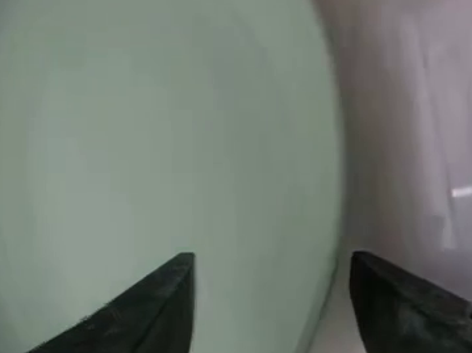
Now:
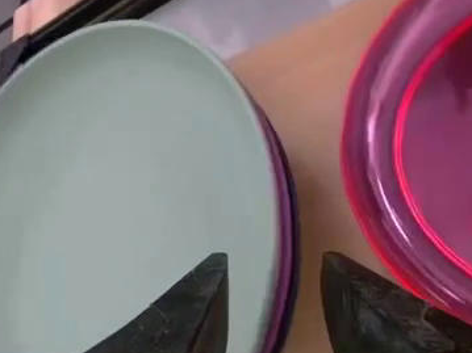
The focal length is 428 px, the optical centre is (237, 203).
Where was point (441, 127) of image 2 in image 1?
out of view
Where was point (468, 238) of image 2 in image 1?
out of view
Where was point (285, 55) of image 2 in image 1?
out of view
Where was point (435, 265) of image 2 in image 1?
out of view
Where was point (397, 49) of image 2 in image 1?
out of view
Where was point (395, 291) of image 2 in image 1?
on the gripper
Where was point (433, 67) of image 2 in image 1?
out of view
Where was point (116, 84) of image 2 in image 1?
out of view
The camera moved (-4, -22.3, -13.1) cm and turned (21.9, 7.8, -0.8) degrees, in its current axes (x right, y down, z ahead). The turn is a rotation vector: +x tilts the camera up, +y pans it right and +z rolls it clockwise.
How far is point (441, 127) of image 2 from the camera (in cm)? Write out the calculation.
Match in image 1: out of view, so can't triangulate
Depth: about 16.2 cm
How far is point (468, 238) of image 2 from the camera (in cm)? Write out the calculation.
Match in image 1: out of view, so can't triangulate
Depth: about 14.4 cm
